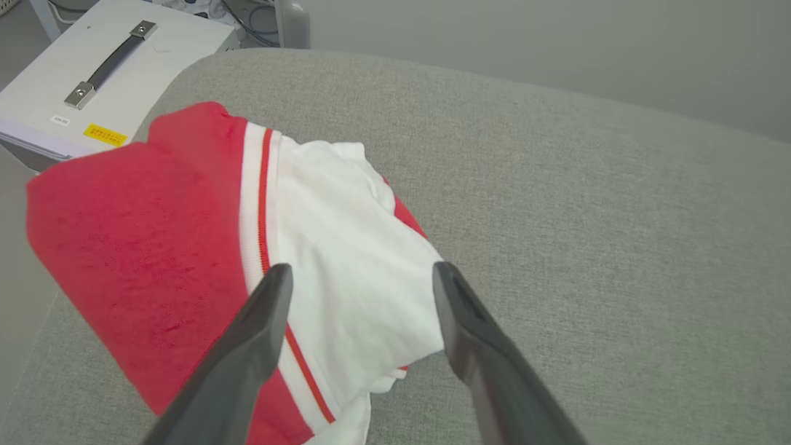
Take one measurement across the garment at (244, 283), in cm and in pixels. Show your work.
Physical size ≈ 14.4 cm
Edges: (124, 373), (384, 180)
Apparent size = √((384 - 124)² + (373 - 180)²) = 324 px
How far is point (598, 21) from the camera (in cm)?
42.6
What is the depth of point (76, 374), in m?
0.200
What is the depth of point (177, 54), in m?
0.565
